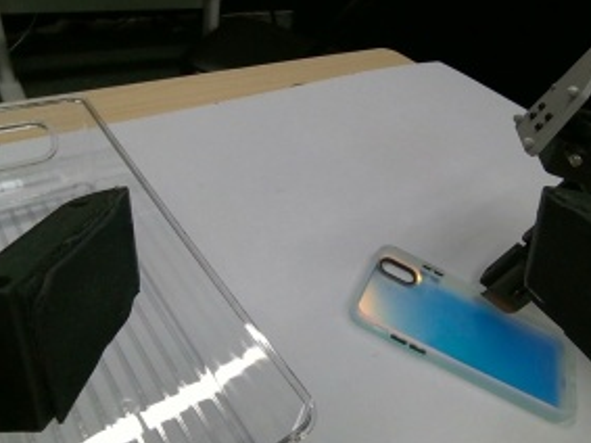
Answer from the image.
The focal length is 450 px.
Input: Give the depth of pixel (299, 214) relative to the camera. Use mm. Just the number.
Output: 366
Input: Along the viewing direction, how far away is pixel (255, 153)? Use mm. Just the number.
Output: 415
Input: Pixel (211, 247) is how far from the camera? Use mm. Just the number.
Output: 322
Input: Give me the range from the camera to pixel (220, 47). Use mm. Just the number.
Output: 1056
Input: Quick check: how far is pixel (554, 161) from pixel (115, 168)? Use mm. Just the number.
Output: 302
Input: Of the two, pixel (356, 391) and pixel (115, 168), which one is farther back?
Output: pixel (115, 168)
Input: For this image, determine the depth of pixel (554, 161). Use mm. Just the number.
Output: 244
